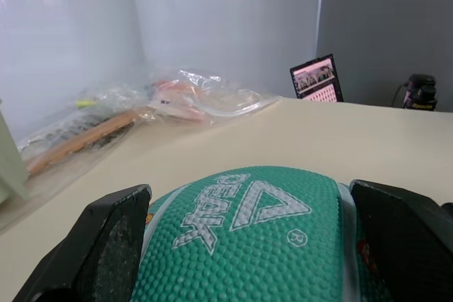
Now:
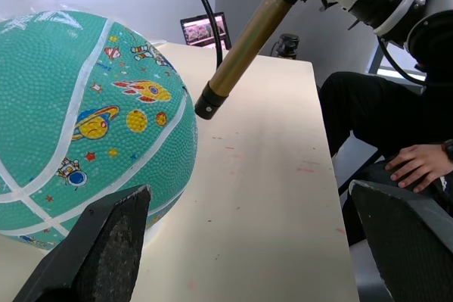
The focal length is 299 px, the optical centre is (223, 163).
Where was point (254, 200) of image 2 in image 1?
out of view
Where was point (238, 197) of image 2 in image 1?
out of view
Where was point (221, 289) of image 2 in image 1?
out of view
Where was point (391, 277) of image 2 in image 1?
on the gripper
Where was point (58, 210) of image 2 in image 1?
out of view
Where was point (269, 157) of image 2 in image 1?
out of view
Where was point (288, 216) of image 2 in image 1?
out of view
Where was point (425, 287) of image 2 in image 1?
on the gripper
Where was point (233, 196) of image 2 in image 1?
out of view
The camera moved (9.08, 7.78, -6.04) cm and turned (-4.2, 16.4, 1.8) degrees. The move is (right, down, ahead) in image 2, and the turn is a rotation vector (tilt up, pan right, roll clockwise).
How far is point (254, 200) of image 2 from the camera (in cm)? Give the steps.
Same point in image 1: out of view, so can't triangulate
Estimated depth ≈ 31.0 cm
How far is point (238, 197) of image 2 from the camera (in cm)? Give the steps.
Same point in image 1: out of view, so can't triangulate
Estimated depth ≈ 31.0 cm
